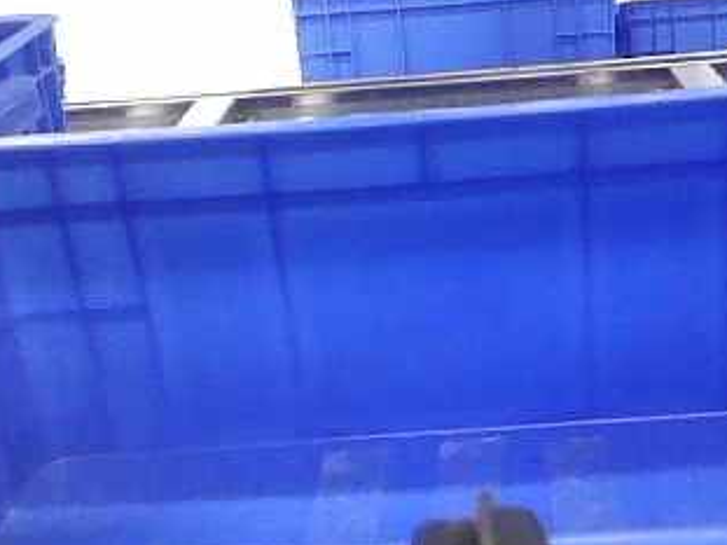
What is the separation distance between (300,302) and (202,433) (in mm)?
86

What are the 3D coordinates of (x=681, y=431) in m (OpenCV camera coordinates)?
(0.150, 0.075, 0.534)

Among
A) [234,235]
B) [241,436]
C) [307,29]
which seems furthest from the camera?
[307,29]

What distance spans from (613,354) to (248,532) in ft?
0.608

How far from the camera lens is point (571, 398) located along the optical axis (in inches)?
21.41

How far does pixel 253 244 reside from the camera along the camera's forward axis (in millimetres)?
525

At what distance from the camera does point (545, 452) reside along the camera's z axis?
1.741 ft

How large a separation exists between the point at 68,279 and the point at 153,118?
690 mm

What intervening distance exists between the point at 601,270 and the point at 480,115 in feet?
0.298

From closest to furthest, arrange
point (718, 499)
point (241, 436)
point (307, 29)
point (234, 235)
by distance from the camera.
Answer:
1. point (718, 499)
2. point (234, 235)
3. point (241, 436)
4. point (307, 29)

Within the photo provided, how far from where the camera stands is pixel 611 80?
3.857ft

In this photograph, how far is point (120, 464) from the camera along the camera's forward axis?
0.564 m

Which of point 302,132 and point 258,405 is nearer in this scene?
point 302,132

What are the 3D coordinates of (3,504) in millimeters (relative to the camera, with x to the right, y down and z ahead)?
(-161, 104, 535)

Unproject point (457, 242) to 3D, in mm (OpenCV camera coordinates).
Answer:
(42, -14, 517)

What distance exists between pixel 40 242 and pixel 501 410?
0.226 metres

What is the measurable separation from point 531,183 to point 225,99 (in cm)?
77.0

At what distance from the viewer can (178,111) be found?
47.52 inches

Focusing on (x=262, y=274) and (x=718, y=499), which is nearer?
(x=718, y=499)

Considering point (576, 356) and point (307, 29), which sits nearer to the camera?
point (576, 356)

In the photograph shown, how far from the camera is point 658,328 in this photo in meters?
0.528

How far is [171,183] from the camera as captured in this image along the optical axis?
20.37 inches

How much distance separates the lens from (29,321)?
0.548 meters
